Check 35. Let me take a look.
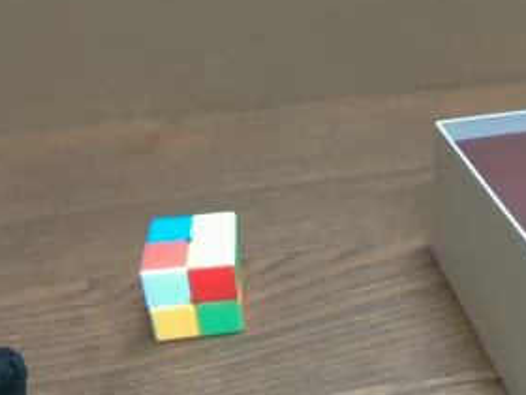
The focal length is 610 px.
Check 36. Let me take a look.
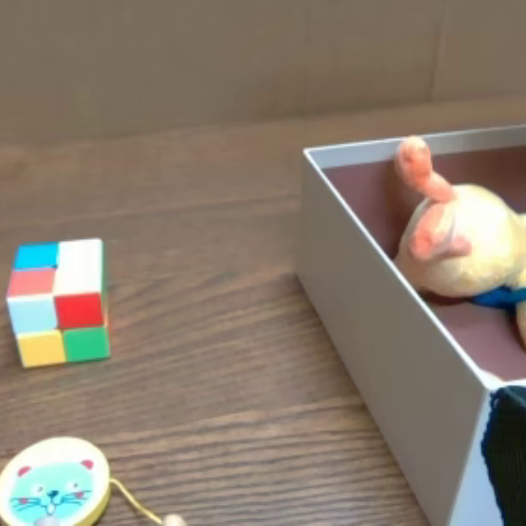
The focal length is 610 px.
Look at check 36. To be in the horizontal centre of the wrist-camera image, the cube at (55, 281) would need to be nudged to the right.
